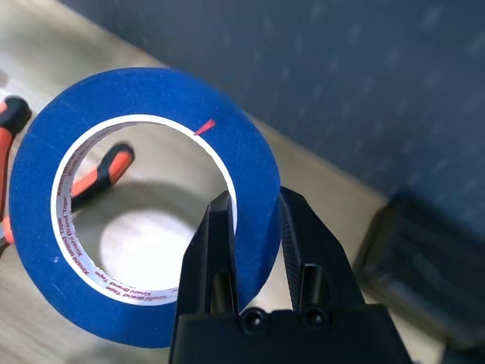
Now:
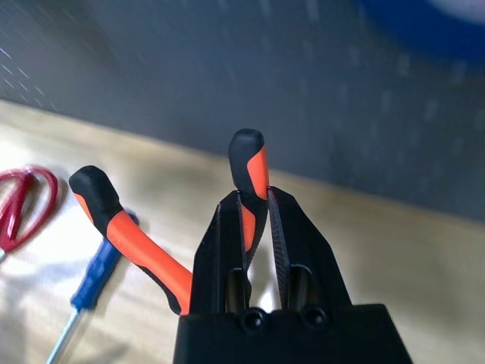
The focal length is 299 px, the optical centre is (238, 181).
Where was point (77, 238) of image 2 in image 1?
out of view
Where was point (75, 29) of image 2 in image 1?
out of view
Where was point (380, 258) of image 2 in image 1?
hidden
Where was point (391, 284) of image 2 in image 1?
hidden
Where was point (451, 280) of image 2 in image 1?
[308, 201]
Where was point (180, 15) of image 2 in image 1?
out of view
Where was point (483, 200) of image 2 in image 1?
[357, 139]
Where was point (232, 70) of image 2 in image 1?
out of view
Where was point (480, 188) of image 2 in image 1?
[358, 124]
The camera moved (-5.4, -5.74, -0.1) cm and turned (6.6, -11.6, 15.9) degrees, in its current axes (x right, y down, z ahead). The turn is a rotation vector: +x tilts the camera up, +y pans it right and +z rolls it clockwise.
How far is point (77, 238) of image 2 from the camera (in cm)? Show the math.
In image 1: out of view, so can't triangulate
Depth by eye ≈ 29.4 cm
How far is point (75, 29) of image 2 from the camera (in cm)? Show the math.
In image 1: out of view, so can't triangulate
Depth by eye ≈ 23.5 cm
